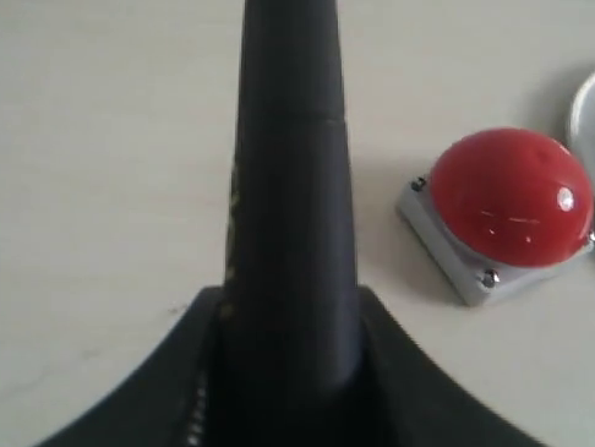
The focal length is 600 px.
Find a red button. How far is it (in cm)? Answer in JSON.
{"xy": [512, 194], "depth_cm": 32.2}
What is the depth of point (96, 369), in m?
0.31
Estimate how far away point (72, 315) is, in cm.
32.5
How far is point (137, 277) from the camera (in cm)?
34.3
